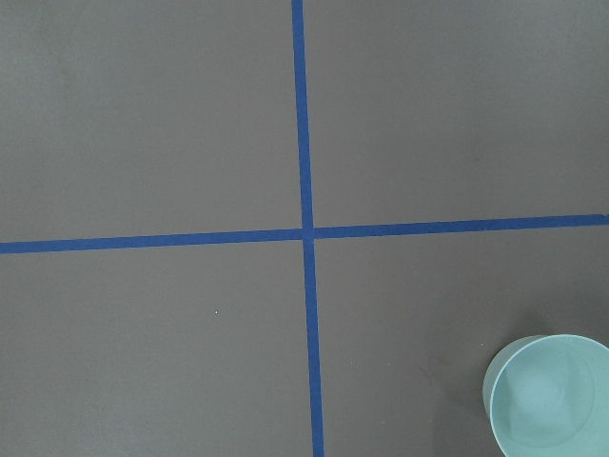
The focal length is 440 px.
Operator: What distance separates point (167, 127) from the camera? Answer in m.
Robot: 0.406
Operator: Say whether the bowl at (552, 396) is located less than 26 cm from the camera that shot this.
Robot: no
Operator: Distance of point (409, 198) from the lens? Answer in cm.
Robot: 40.3
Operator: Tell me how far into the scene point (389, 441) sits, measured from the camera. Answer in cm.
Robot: 40.3
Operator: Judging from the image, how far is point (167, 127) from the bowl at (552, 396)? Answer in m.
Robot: 0.427
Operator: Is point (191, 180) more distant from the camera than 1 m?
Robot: no
